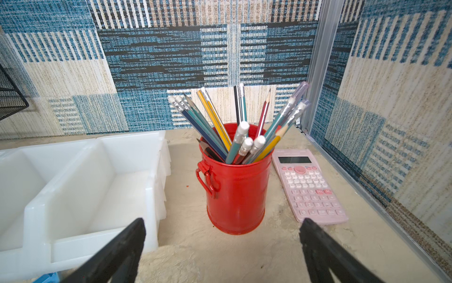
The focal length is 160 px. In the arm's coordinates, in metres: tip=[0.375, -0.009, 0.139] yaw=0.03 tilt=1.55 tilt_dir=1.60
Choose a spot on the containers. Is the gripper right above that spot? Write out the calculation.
Containers: at (39, 208)
Spot straight below the gripper: below the picture
Gap right in the picture ≈ -0.195 m
Gap up in the picture ≈ 0.060 m
Picture right, in the arm's axes = (cos(yaw), sin(yaw)) = (cos(0.03), sin(0.03)) = (1.000, 0.030)
Picture up, in the arm's axes = (-sin(yaw), cos(yaw)) = (-0.030, 1.000)
Move = gap right × picture right + gap up × picture up = -0.195 × (1.000, 0.030) + 0.060 × (-0.030, 1.000) = (-0.197, 0.054) m
Goal = tip + move = (0.375, -0.009) + (-0.197, 0.054) = (0.178, 0.045) m
Distance to move = √((-0.197)² + 0.054²) = 0.204 m
Lined up (within 0.02 m)? 0.204 ≥ 0.02, so no
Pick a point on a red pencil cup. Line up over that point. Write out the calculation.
Red pencil cup: at (236, 195)
Spot straight below the gripper: below the picture
Gap right in the picture ≈ 0.015 m
Gap up in the picture ≈ 0.073 m
Picture right, in the arm's axes = (cos(yaw), sin(yaw)) = (cos(0.03), sin(0.03)) = (1.000, 0.030)
Picture up, in the arm's axes = (-sin(yaw), cos(yaw)) = (-0.030, 1.000)
Move = gap right × picture right + gap up × picture up = 0.015 × (1.000, 0.030) + 0.073 × (-0.030, 1.000) = (0.013, 0.073) m
Goal = tip + move = (0.375, -0.009) + (0.013, 0.073) = (0.388, 0.064) m
Distance to move = √(0.013² + 0.073²) = 0.074 m
Already lined up (within 0.02 m)? 0.074 ≥ 0.02, so no
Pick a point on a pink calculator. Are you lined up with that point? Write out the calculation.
Pink calculator: at (309, 186)
Spot straight below the gripper: below the picture
Gap right in the picture ≈ 0.143 m
Gap up in the picture ≈ 0.141 m
Picture right, in the arm's axes = (cos(yaw), sin(yaw)) = (cos(0.03), sin(0.03)) = (1.000, 0.030)
Picture up, in the arm's axes = (-sin(yaw), cos(yaw)) = (-0.030, 1.000)
Move = gap right × picture right + gap up × picture up = 0.143 × (1.000, 0.030) + 0.141 × (-0.030, 1.000) = (0.139, 0.145) m
Goal = tip + move = (0.375, -0.009) + (0.139, 0.145) = (0.514, 0.136) m
Distance to move = √(0.139² + 0.145²) = 0.201 m
Lined up (within 0.02 m)? 0.201 ≥ 0.02, so no
